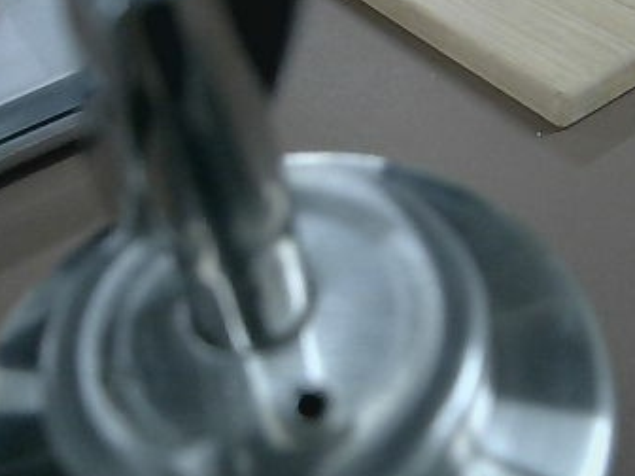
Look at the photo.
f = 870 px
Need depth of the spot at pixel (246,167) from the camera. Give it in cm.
Roughly 10.5 cm
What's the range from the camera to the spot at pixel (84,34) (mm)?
Roughly 93 mm
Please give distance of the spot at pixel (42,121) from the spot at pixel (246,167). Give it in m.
Roughly 0.271 m
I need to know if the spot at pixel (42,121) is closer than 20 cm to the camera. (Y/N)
N
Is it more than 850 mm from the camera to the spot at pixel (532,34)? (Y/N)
N
